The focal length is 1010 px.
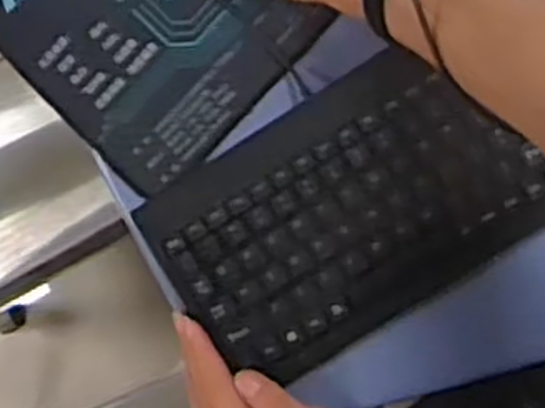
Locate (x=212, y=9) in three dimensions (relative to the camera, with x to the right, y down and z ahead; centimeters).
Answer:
(-4.1, -13.3, 68.3)

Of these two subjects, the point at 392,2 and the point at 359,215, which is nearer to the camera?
the point at 392,2

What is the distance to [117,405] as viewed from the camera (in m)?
0.987

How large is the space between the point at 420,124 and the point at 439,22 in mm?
120

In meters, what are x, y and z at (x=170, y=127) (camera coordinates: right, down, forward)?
(-0.069, -0.052, 0.681)

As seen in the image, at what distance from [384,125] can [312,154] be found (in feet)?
0.162

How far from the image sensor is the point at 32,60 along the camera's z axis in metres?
0.697

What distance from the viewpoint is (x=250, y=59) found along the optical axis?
2.222ft

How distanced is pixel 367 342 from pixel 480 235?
0.326ft

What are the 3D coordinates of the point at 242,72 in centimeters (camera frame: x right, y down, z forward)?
(-2.0, -8.9, 67.7)

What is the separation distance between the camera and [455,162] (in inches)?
25.08

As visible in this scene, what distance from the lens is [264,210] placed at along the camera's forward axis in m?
0.655

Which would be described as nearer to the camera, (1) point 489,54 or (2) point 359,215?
(1) point 489,54

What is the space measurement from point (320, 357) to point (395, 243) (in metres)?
0.087

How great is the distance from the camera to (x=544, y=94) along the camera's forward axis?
445mm

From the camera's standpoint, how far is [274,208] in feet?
2.145

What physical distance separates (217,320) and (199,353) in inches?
0.95

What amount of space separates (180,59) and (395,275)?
20.6cm

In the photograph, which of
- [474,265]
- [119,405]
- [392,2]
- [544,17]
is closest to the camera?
[544,17]

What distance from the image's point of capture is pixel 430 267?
25.18 inches

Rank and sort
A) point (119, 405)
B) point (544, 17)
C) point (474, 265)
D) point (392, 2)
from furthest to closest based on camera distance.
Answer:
1. point (119, 405)
2. point (474, 265)
3. point (392, 2)
4. point (544, 17)

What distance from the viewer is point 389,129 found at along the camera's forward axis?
0.636 m

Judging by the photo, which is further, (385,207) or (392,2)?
(385,207)
